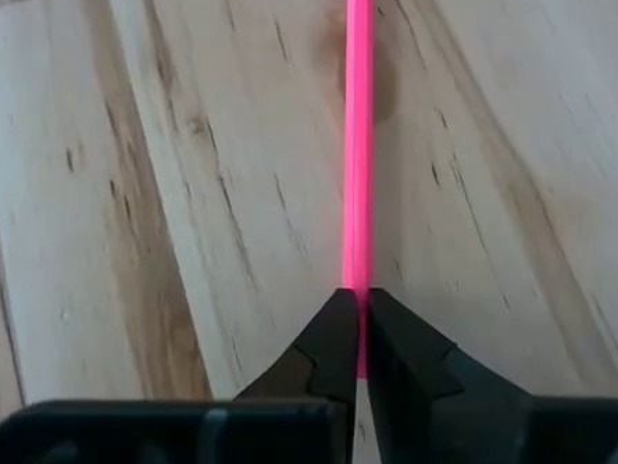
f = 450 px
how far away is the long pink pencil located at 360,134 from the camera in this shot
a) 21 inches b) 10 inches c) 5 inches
c
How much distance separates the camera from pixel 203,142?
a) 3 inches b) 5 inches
b
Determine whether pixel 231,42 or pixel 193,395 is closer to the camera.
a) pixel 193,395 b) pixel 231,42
a
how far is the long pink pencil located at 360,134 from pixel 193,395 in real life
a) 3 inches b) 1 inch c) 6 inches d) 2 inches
a
